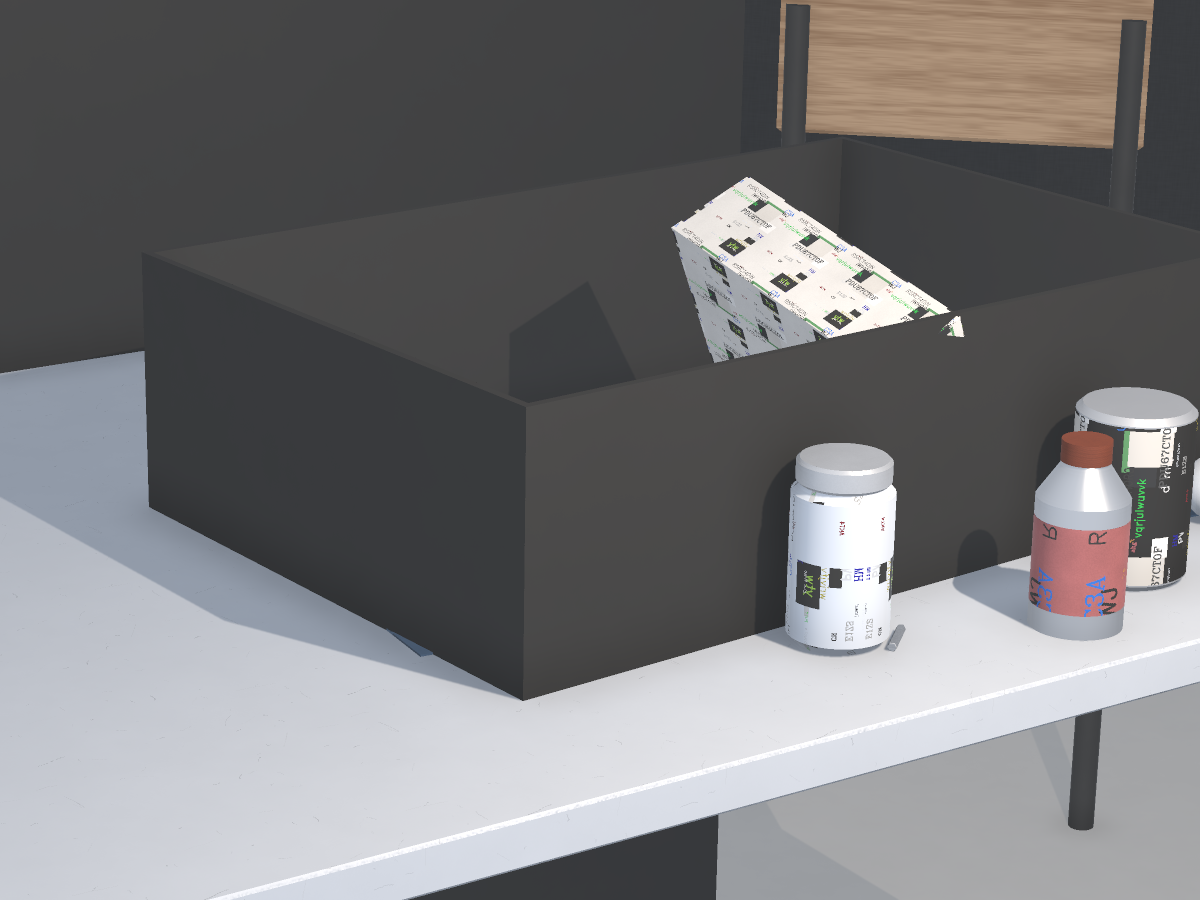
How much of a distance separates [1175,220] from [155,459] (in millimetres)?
2829

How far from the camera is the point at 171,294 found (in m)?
1.950

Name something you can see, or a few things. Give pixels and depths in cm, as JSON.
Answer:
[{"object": "bottle", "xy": [1080, 543], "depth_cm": 181.0}]

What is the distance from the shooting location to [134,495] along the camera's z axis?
2.044m

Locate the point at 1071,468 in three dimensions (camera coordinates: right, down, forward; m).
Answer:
(0.273, 0.011, 1.813)

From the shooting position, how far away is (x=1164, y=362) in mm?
1999

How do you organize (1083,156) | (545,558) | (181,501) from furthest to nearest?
(1083,156) → (181,501) → (545,558)

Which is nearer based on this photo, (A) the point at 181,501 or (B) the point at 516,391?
(A) the point at 181,501

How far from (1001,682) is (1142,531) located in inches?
7.15

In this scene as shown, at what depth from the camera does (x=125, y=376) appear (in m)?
2.296

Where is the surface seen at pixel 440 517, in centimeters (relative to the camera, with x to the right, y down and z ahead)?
(-9.0, 3.8, 175.8)

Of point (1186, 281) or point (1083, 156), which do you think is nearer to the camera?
point (1186, 281)

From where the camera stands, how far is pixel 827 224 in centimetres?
233.3

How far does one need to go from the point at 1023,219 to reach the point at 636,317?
0.283 m

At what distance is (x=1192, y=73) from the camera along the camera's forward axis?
4.508 m

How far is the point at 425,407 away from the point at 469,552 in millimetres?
85

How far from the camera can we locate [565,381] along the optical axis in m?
2.211

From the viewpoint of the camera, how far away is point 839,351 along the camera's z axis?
1.812 metres
